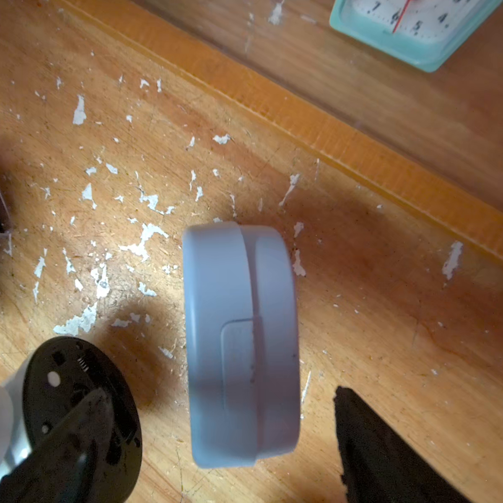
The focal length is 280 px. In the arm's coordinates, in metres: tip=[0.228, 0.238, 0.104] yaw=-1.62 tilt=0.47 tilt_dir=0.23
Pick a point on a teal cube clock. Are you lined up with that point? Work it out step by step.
Teal cube clock: pixel (418, 30)
Spot straight below the gripper: (222, 405)
Gap right in the image ≈ 0.085 m
Gap up in the image ≈ 0.145 m
Image right, in the arm's axes = (cos(yaw), sin(yaw)) = (cos(-1.62), sin(-1.62)) = (-0.049, -0.999)
Image up, in the arm's axes = (-sin(yaw), cos(yaw)) = (0.999, -0.049)
Move = gap right * image right + gap up * image up = 0.085 * (-0.049, -0.999) + 0.145 * (0.999, -0.049) = (0.141, -0.092) m
New position = tip + move = (0.228, 0.238) + (0.141, -0.092) = (0.369, 0.146) m
Distance to move = sqrt(0.141^2 + (-0.092)^2) = 0.168 m
Lined up (within 0.02 m)? 0.168 >= 0.02, so no
